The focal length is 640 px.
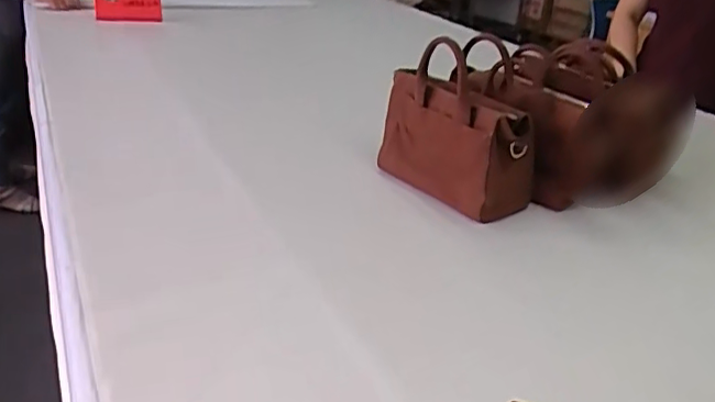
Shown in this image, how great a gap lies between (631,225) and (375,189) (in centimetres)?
44.2

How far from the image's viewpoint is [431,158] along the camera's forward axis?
1.074 metres

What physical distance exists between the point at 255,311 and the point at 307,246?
0.550 feet

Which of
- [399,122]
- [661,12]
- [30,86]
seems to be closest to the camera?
[399,122]

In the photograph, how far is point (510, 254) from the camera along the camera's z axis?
3.371ft

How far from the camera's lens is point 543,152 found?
1089 mm

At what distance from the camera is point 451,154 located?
40.79 inches

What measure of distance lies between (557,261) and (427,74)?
372 mm

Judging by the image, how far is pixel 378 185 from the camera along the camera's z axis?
1175mm

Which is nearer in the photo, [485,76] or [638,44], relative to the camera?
[485,76]

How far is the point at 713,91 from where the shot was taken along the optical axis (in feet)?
5.942

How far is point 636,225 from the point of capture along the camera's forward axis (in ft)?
3.478

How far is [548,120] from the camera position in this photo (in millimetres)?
1035

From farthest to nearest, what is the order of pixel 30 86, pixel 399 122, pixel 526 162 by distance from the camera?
pixel 30 86
pixel 399 122
pixel 526 162

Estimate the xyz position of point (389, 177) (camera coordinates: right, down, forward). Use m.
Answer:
(0.058, -0.042, 1.146)

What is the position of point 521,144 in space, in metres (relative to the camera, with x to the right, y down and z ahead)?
(0.243, -0.084, 0.944)

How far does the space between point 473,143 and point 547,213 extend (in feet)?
0.630

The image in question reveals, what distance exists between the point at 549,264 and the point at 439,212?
7.65 inches

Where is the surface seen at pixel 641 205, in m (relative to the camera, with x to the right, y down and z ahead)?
(0.483, 0.008, 1.085)

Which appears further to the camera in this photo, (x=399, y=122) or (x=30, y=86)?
(x=30, y=86)

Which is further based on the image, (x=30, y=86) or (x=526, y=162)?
(x=30, y=86)

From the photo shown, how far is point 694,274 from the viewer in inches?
39.53

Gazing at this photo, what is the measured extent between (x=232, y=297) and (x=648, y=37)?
1.563m
